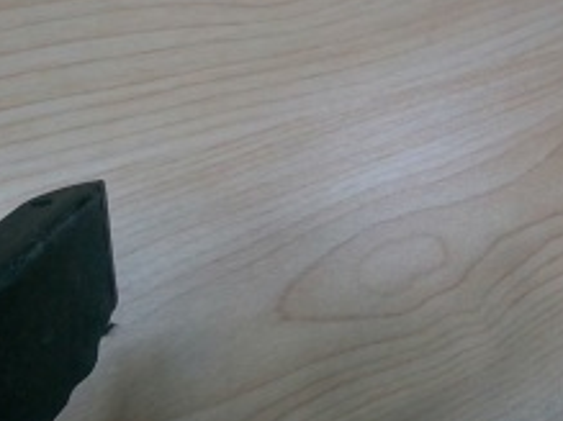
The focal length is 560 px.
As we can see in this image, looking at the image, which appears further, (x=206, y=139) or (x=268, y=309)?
(x=206, y=139)

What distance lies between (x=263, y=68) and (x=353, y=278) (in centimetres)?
6.7

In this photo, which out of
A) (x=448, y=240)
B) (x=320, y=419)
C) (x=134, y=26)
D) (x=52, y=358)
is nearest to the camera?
(x=52, y=358)

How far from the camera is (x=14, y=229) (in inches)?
3.04

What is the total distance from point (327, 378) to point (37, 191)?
0.252ft

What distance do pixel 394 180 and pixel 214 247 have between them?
1.95 inches

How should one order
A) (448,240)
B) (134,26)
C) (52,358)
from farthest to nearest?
1. (134,26)
2. (448,240)
3. (52,358)

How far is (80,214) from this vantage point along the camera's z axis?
83 millimetres

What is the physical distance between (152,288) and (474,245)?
0.08m

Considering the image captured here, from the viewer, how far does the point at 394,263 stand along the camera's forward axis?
13.1cm

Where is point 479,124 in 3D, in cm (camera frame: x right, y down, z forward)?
(5.7, -2.5, 15.7)

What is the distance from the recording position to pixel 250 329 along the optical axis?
0.12 metres

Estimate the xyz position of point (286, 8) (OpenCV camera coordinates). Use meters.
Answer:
(0.002, -0.062, 0.171)

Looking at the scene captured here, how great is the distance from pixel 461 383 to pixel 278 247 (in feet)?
0.16

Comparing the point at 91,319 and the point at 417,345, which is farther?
the point at 417,345

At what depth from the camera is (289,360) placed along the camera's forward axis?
0.12 metres

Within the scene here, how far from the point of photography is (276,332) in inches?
4.68

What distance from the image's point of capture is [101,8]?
0.16m

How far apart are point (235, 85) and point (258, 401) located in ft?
0.27

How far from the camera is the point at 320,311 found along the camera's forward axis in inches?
4.82

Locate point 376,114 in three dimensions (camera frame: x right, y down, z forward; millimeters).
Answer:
(27, -27, 154)

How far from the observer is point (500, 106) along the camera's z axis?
0.530 ft

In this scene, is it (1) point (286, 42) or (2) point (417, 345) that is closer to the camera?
(2) point (417, 345)
